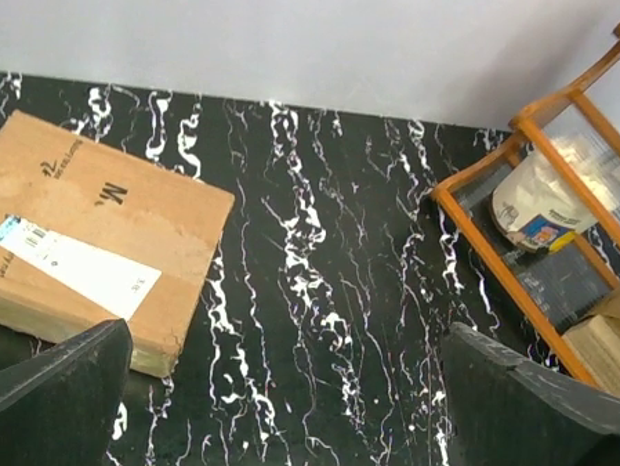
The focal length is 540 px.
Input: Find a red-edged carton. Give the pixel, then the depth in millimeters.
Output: no red-edged carton visible
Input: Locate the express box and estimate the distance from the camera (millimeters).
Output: (73, 239), 447 mm
